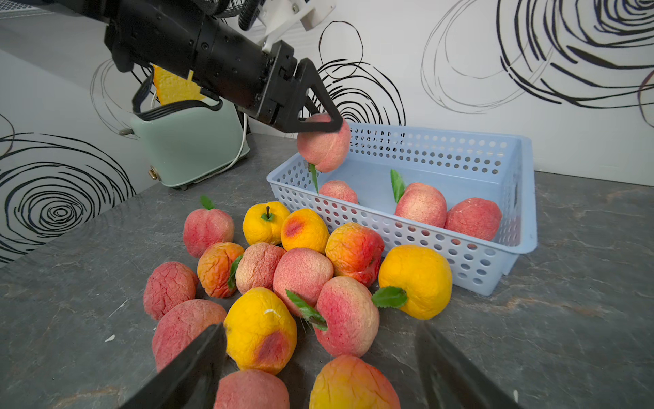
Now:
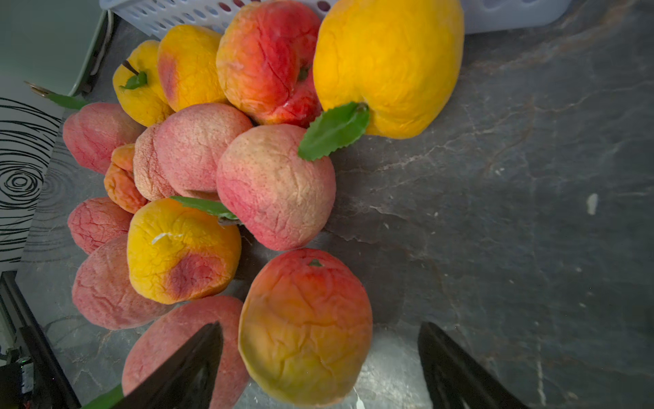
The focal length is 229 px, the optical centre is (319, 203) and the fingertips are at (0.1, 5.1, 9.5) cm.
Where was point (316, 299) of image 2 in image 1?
[380, 382]
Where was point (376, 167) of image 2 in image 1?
[398, 331]
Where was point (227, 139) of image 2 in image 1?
[327, 274]
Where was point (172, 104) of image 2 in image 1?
[285, 239]
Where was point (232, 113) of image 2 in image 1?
[330, 262]
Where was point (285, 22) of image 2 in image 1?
[374, 240]
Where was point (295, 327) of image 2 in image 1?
[369, 391]
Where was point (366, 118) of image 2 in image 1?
[405, 298]
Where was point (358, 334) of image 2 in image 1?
out of view
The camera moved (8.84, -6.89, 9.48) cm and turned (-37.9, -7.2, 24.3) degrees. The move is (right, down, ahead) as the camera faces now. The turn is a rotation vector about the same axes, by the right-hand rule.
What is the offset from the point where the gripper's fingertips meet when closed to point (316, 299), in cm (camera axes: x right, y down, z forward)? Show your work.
Same point in image 1: (380, 382)
Lens distortion: small, but non-square pixels can throw off triangulation
Depth: about 9.4 cm
Right of the camera: about -0.2 cm
Down from the camera: about 3.7 cm
From the fingertips = (right, down, depth) - fingertips = (-0.2, 3.7, 9.4) - (0.1, 5.1, 9.5) = (-0.3, -1.4, -0.1) cm
Would the fingertips close on that exact spot? maybe
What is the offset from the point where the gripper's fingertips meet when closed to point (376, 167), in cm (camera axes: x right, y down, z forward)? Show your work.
Same point in image 1: (398, 331)
Lens distortion: small
With the camera's turn undone = (398, 331) rotated by (37.9, 7.2, -24.3) degrees = (438, 126)
Parallax in x = 438 - 376 = 62 px
Pixels from centre = 438 - 319 = 119 px
Depth = (focal length * move right - pixels from centre * move ahead) / parallax = (229 * 8.84 - 119 * 9.48) / 62 = (2024.36 - 1128.12) / 62 = 896.24 / 62 = 14.5 cm
Right of the camera: about 3.6 cm
Down from the camera: about -2.1 cm
From the fingertips = (right, down, depth) - fingertips = (3.6, -2.1, 14.5) - (0.1, 5.1, 9.5) = (3.5, -7.2, 5.0) cm
Would the fingertips close on that exact spot? no
